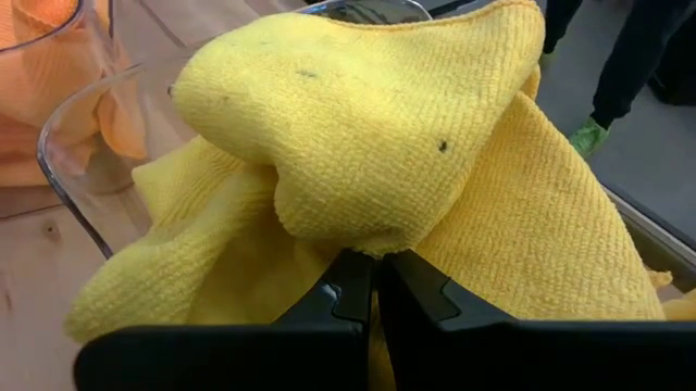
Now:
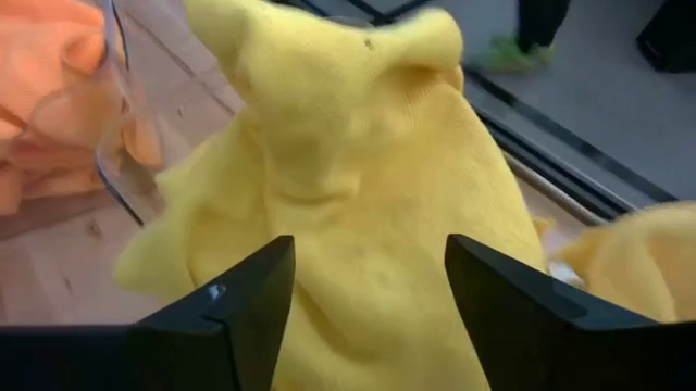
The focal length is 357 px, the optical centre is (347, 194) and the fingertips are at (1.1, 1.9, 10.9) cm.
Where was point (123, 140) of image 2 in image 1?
[98, 124]
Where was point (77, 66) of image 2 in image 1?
[36, 17]
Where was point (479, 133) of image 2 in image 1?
[556, 144]
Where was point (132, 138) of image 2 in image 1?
[109, 123]
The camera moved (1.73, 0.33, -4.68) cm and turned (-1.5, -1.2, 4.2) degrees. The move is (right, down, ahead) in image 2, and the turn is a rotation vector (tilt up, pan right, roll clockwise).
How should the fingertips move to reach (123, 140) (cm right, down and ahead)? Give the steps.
Same point in image 1: (98, 124)
Lens distortion: small
With the camera's turn undone = (98, 124) rotated by (1.5, 1.2, -4.2) degrees = (103, 133)
Parallax in x = 103 - 123 = -20 px
Pixels from centre = 103 - 347 = -244 px
Depth = (focal length * move right - pixels from centre * move ahead) / parallax = (357 * 1.73 - (-244) * (-4.68)) / (-20) = (617.61 - 1141.92) / (-20) = -524.31 / (-20) = 26.2 cm
Right of the camera: about -16.7 cm
Down from the camera: about -4.0 cm
Offset = (right, down, depth) - fingertips = (-16.7, -4.0, 26.2) - (1.1, 1.9, 10.9) = (-17.8, -5.9, 15.3) cm
Would the fingertips close on that exact spot? no
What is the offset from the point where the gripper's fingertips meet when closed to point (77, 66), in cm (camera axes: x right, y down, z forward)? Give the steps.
Same point in image 1: (36, 17)
Lens distortion: small
With the camera's turn undone = (36, 17) rotated by (1.5, 1.2, -4.2) degrees = (33, 32)
Parallax in x = 33 - 77 = -44 px
Pixels from centre = 33 - 347 = -314 px
Depth = (focal length * move right - pixels from centre * move ahead) / parallax = (357 * 1.73 - (-314) * (-4.68)) / (-44) = (617.61 - 1469.52) / (-44) = -851.91 / (-44) = 19.4 cm
Right of the camera: about -14.9 cm
Down from the camera: about -7.1 cm
Offset = (right, down, depth) - fingertips = (-14.9, -7.1, 19.4) - (1.1, 1.9, 10.9) = (-16.0, -9.0, 8.5) cm
Would the fingertips close on that exact spot? no
